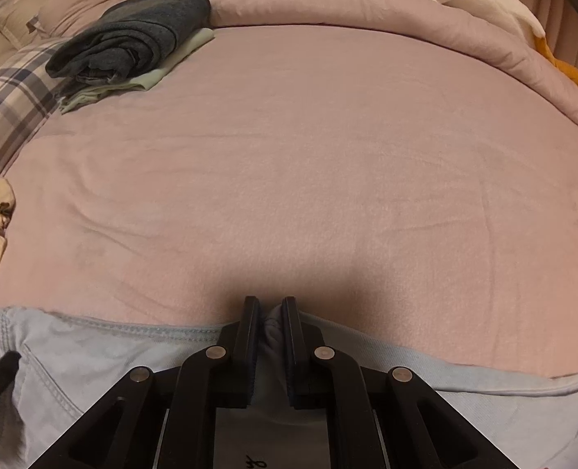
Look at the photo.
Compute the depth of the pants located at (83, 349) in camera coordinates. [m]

It's about 0.096 m away.

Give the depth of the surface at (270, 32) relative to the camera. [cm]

Around 30.4 cm.

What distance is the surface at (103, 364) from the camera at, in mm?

Roughly 93 mm from the viewpoint.

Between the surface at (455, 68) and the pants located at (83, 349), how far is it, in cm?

Just about 48.6 cm.

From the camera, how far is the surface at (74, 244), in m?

I'd estimate 0.137 m.

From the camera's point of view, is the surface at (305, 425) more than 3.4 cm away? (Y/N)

Y

